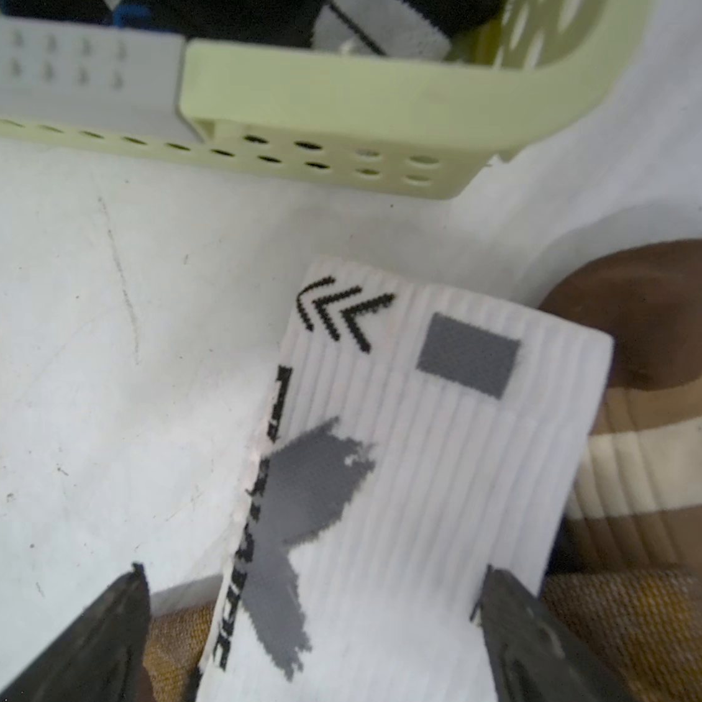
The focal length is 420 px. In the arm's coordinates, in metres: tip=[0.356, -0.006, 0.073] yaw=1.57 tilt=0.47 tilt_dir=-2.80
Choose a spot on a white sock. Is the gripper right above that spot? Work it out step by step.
White sock: at (439, 390)
Spot straight below the gripper: (326, 557)
Offset right in the image ≈ 0.028 m
Offset up in the image ≈ 0.044 m
Image right, in the arm's axes = (cos(yaw), sin(yaw)) = (cos(1.57), sin(1.57)) = (0.001, 1.000)
Image up, in the arm's axes = (-sin(yaw), cos(yaw)) = (-1.000, 0.001)
Move = offset right × image right + offset up × image up = 0.028 × (0.001, 1.000) + 0.044 × (-1.000, 0.001) = (-0.044, 0.028) m
Target = tip + move = (0.356, -0.006) + (-0.044, 0.028) = (0.312, 0.022) m
Distance to move = √((-0.044)² + 0.028²) = 0.052 m
Lined up (within 0.02 m)? 0.052 ≥ 0.02, so no
